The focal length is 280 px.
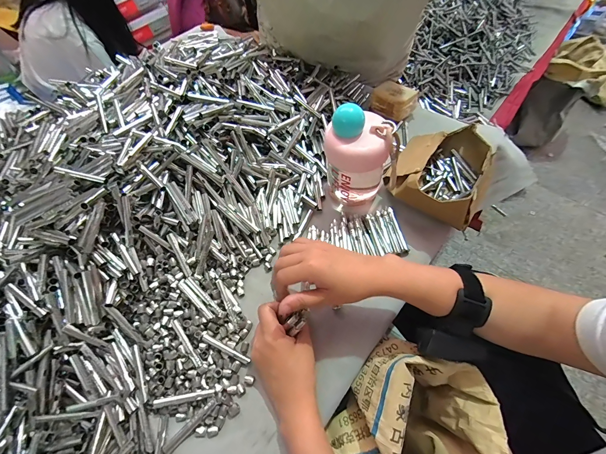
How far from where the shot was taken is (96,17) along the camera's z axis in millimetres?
1207

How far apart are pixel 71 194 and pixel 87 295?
132 mm

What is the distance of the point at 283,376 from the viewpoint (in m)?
0.31

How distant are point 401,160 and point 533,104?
1.35 m

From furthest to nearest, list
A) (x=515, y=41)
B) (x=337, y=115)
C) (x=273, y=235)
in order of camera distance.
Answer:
(x=515, y=41) → (x=273, y=235) → (x=337, y=115)

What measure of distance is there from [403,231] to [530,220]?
3.706ft

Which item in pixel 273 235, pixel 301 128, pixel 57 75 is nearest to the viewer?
pixel 273 235

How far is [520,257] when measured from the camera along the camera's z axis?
3.656 ft

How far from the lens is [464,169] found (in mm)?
492

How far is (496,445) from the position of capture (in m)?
0.31

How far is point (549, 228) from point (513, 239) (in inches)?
6.65

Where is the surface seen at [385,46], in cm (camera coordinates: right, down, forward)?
(16.6, -36.2, 56.7)

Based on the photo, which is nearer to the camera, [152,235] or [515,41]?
[152,235]

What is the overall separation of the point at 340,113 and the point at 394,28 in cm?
28.3

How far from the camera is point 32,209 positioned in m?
0.35

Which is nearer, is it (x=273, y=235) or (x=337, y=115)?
(x=337, y=115)

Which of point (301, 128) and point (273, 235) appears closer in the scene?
point (273, 235)

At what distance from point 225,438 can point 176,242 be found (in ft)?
0.81

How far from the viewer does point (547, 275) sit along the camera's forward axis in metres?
1.07

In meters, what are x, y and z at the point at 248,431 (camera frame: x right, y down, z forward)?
(-0.062, 0.231, 0.319)

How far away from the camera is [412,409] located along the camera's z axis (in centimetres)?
44.7

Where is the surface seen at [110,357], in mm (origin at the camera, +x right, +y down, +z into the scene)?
(-237, 162, 350)

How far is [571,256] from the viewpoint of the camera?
110.5 cm
